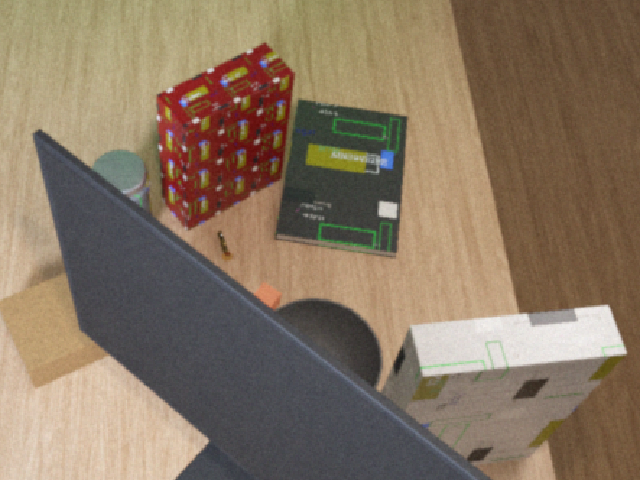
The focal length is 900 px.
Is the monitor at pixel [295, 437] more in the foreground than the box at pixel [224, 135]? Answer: Yes.
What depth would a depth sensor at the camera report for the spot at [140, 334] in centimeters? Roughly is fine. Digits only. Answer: 86
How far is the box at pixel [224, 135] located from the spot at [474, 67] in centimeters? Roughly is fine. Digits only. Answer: 166
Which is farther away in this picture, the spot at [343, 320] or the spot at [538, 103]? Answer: spot at [538, 103]
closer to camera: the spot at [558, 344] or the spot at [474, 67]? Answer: spot at [558, 344]
